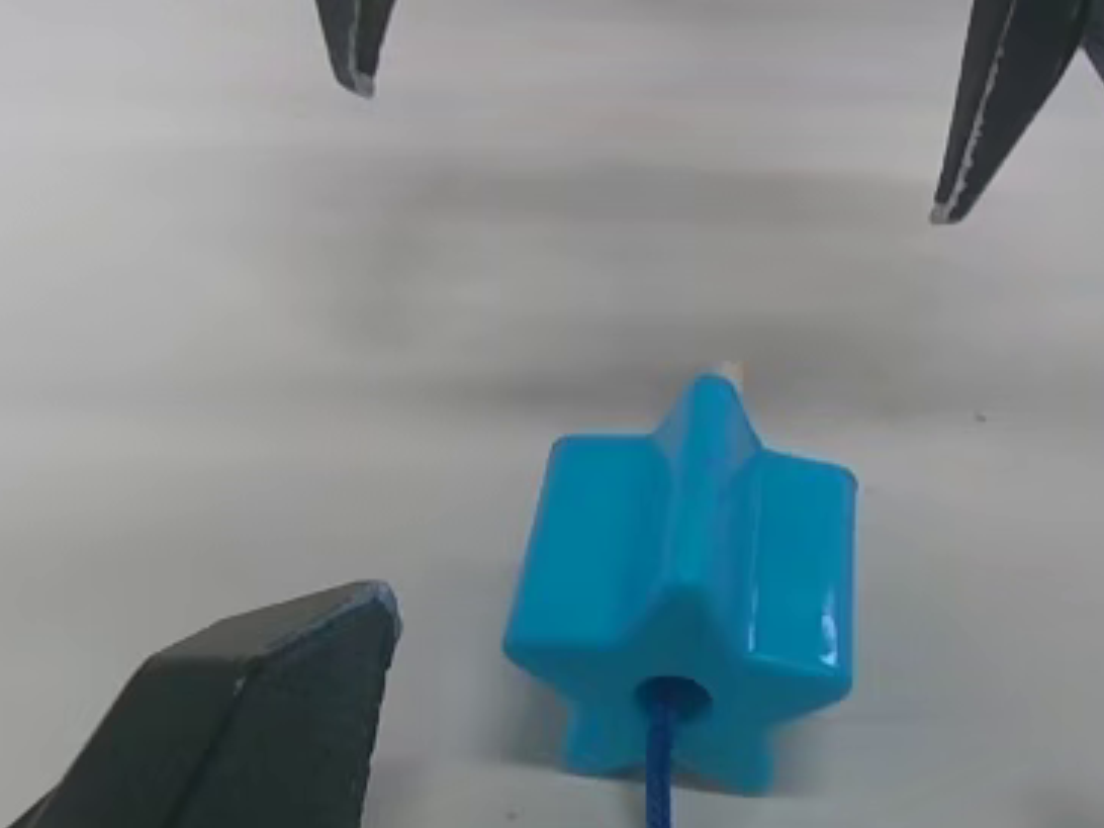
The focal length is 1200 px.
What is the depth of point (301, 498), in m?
0.141
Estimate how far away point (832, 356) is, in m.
0.171
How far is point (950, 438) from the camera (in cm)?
15.9
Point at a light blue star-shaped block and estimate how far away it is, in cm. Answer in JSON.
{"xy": [690, 553], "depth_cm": 10.1}
